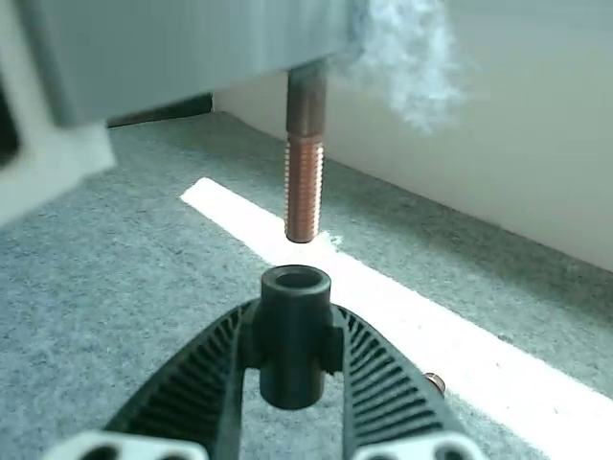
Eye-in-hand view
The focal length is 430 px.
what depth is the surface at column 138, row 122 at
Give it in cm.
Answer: Approx. 68.5 centimeters
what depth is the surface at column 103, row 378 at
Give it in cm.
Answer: Approx. 26.4 centimeters
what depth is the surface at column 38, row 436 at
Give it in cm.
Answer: Approx. 22.8 centimeters
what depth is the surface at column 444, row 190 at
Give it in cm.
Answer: Approx. 51.8 centimeters
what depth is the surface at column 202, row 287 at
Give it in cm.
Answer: Approx. 34.6 centimeters
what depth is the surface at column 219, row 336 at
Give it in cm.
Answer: Approx. 10.7 centimeters
